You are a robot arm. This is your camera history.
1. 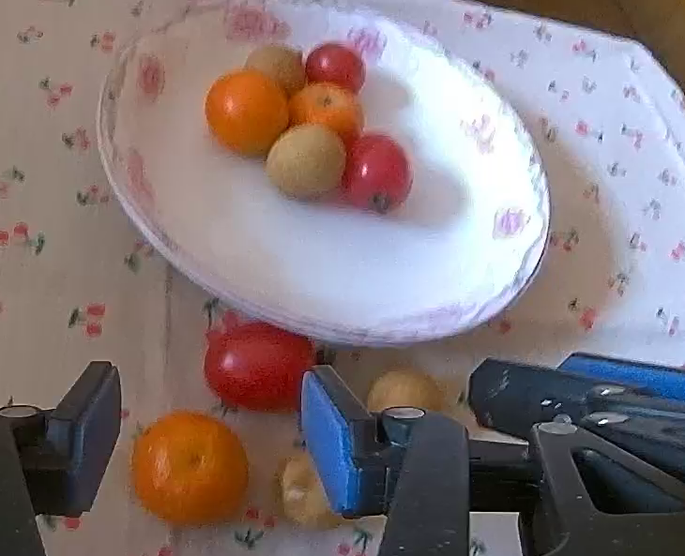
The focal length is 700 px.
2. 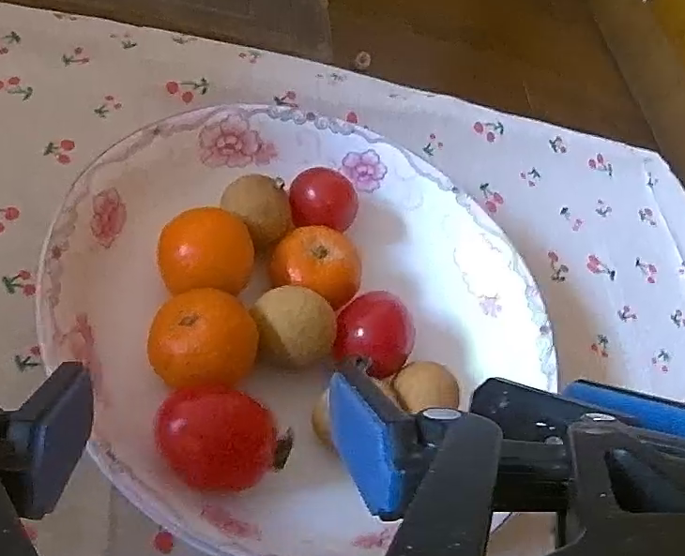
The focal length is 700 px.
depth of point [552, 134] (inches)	15.2
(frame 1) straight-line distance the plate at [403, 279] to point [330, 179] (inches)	1.9
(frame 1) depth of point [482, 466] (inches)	4.0
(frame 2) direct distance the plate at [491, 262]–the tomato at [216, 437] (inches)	5.5
